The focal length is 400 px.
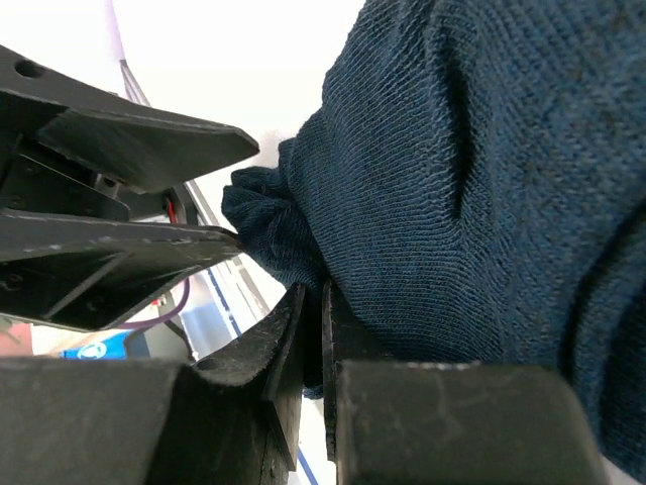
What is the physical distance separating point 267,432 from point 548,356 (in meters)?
0.052

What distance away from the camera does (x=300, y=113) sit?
13.7cm

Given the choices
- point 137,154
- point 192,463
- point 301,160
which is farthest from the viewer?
point 137,154

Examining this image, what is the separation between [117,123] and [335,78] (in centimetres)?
8.9

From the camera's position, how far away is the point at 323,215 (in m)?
0.123

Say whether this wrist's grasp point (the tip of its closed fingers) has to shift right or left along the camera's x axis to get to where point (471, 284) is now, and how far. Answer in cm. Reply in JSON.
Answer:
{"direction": "right", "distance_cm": 3.4}

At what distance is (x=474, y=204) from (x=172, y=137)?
0.116 meters

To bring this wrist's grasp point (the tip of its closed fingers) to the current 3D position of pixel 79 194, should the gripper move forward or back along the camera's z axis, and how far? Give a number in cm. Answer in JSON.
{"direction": "forward", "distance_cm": 2.2}

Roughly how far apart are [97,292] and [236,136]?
0.273ft

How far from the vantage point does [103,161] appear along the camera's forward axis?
0.534 feet

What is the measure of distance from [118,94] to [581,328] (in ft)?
2.400

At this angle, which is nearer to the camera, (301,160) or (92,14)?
(301,160)

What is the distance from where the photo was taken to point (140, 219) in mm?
416

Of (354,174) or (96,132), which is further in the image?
(96,132)

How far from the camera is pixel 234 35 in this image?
0.171 meters

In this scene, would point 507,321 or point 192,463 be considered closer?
point 192,463

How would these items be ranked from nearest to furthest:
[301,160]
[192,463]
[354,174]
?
[192,463]
[354,174]
[301,160]

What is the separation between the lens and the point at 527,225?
0.062 metres

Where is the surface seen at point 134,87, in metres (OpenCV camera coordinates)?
(-0.268, -0.209, 0.537)

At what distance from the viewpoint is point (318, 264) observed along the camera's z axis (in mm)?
139

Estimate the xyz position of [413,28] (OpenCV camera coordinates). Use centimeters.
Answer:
(1.6, -4.0, 7.5)

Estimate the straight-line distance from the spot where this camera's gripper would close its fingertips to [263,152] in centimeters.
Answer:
6.9

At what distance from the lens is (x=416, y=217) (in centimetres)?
8.8

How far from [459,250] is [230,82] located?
157 mm

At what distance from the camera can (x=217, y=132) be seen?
0.144m

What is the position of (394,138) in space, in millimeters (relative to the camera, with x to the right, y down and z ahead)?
(14, -22, 87)

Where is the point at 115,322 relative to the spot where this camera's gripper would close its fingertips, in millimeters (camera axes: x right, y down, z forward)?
(-81, 14, 8)
